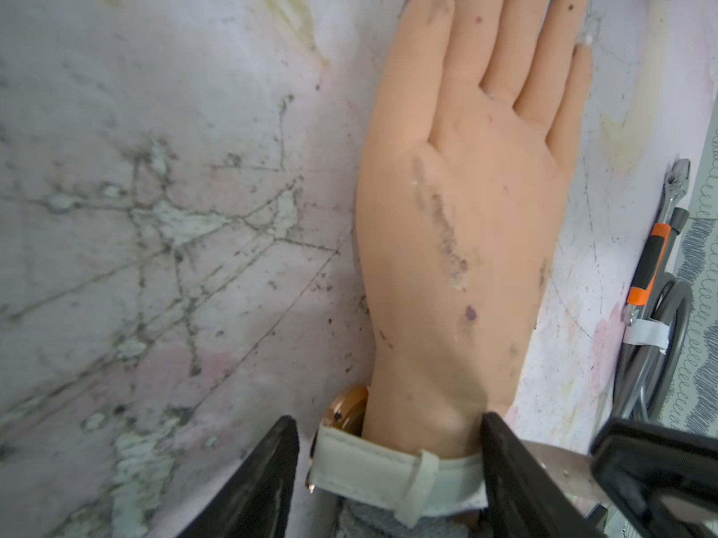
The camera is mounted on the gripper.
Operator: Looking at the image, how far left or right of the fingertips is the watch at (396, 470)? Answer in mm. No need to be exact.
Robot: 2 to the right
